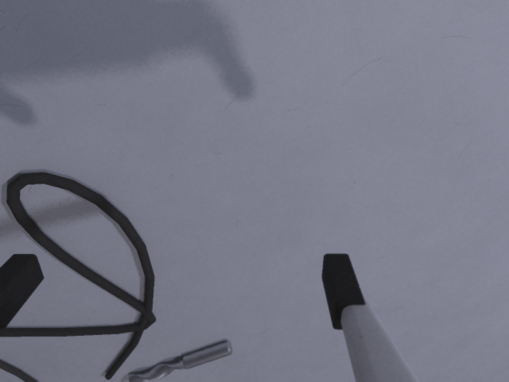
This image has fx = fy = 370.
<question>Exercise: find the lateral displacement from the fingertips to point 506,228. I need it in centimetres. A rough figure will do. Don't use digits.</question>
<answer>Twenty-two centimetres right.</answer>
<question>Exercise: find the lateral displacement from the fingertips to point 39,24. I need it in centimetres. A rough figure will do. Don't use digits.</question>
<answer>Seven centimetres left.</answer>
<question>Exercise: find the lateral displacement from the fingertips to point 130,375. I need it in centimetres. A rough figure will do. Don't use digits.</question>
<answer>Nine centimetres left.</answer>
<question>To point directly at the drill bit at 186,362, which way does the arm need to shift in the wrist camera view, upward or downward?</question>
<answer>Down.</answer>
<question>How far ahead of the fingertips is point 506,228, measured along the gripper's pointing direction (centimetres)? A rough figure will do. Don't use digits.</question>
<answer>Fifteen centimetres.</answer>
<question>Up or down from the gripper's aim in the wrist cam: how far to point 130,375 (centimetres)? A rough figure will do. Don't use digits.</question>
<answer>Twenty-two centimetres down.</answer>
